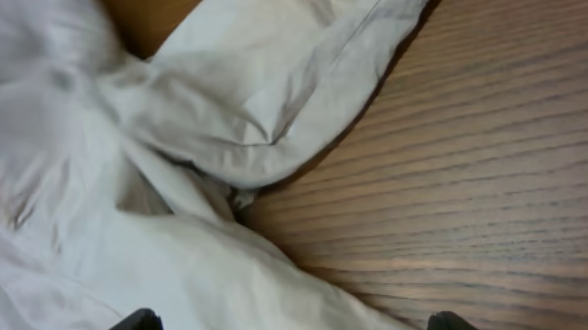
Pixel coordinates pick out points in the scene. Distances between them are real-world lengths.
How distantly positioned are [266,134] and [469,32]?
14.7cm

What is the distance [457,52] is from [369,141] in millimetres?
78

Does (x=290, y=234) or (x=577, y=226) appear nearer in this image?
(x=577, y=226)

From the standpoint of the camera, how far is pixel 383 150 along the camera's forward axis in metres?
0.29

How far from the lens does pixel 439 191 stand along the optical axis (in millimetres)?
263

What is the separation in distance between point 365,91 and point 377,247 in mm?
103

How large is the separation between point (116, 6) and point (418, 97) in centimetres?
33.3

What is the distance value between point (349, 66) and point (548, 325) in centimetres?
19.2

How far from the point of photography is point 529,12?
10.39 inches

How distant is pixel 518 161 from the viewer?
0.25 meters

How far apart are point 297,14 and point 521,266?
220 mm

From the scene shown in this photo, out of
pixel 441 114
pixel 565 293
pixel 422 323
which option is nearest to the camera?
pixel 565 293

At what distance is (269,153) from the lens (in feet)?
0.98

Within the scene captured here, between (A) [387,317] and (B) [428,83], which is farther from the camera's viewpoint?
(B) [428,83]

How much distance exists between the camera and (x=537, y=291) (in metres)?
0.23

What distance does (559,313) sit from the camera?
222mm

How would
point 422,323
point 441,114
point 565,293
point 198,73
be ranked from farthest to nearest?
1. point 198,73
2. point 441,114
3. point 422,323
4. point 565,293

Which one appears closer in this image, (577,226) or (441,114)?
(577,226)

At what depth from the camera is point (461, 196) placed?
257 mm

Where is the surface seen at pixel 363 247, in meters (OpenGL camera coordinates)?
(0.044, -0.053, -0.276)

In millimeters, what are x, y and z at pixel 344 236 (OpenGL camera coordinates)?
(33, -47, -283)

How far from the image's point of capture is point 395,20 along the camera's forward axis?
0.29 m

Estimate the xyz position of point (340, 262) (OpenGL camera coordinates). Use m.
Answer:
(0.030, -0.063, -0.281)
